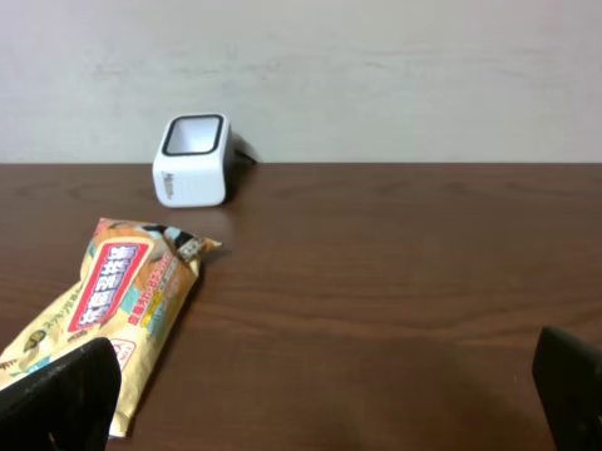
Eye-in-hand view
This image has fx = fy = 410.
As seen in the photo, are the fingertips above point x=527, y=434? yes
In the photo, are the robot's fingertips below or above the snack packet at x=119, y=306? below
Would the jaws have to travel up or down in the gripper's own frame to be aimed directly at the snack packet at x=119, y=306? down
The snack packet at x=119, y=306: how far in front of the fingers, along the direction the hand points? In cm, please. 17.6 cm
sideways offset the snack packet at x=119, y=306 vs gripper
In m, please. left 0.149 m
